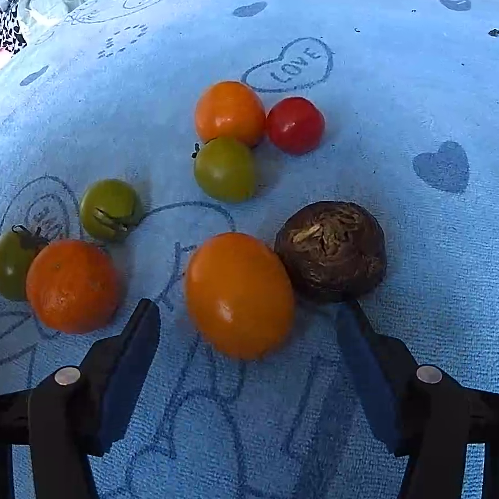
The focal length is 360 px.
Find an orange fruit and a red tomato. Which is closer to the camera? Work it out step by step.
Orange fruit: pixel (237, 285), depth ≈ 10.6 cm
Red tomato: pixel (295, 123), depth ≈ 16.3 cm
Depths: 10.6 < 16.3
Closer: orange fruit
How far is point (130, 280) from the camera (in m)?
0.15
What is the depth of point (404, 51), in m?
0.22
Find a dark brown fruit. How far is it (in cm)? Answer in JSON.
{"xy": [331, 246], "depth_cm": 11.7}
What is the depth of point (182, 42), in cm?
27.8
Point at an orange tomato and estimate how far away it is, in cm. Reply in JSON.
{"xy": [228, 110], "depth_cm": 16.6}
